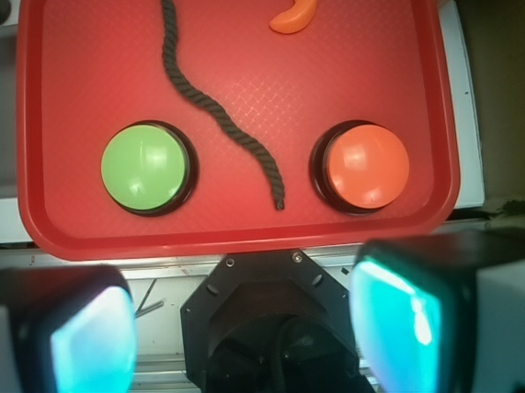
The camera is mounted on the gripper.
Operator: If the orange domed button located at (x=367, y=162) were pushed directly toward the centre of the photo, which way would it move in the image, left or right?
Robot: left
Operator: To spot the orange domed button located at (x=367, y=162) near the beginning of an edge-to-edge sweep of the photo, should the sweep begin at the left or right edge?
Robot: right
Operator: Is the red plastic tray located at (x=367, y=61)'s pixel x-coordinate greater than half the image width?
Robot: yes
